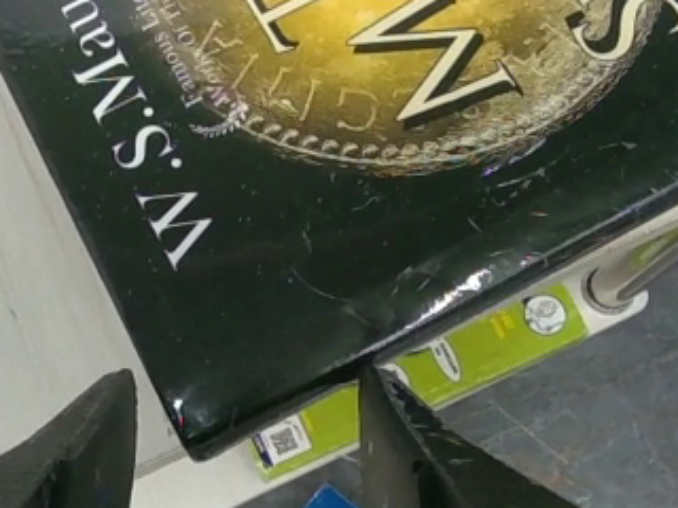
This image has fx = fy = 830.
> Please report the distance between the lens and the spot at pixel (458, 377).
0.461m
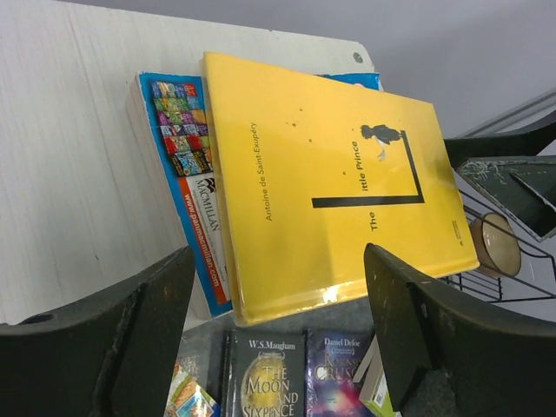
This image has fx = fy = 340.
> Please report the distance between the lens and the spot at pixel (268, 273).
0.171m
